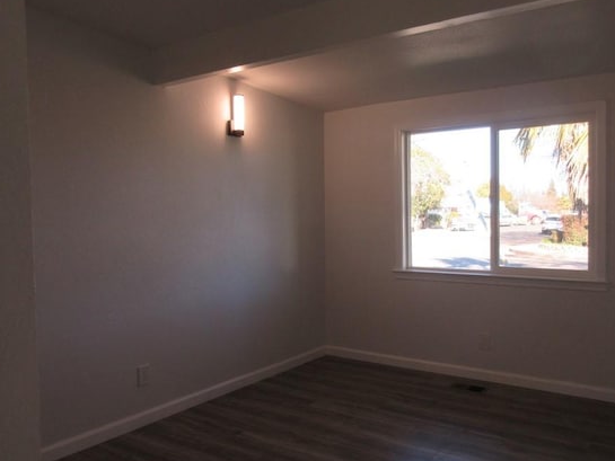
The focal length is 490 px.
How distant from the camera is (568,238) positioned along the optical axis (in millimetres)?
3640

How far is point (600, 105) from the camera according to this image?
3.42m

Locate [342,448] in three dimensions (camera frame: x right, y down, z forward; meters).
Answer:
(0.20, 1.25, 2.79)

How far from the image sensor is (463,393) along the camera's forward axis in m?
3.63

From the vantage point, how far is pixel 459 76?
3.54 meters

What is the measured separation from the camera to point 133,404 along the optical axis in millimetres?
3127

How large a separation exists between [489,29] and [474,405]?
2450 mm

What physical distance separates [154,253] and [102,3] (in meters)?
1.47

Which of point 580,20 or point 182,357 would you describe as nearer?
point 580,20

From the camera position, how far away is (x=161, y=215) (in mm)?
3294

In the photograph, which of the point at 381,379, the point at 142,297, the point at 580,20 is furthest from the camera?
the point at 381,379

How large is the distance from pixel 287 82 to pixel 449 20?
174 centimetres

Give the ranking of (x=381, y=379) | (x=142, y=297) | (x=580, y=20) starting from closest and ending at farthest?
(x=580, y=20) → (x=142, y=297) → (x=381, y=379)

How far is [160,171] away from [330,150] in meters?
1.91

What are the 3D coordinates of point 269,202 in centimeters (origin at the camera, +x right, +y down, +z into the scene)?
(-32, -24, 414)

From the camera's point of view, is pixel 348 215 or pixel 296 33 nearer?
pixel 296 33

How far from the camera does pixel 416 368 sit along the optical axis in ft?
13.9

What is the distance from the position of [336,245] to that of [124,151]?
227 centimetres

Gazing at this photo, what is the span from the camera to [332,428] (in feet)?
10.0

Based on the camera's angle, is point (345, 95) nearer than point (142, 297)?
No

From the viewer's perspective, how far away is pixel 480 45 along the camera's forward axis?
9.68 ft

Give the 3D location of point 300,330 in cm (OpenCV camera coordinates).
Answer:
(-6, 92, 451)

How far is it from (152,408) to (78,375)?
0.60 metres
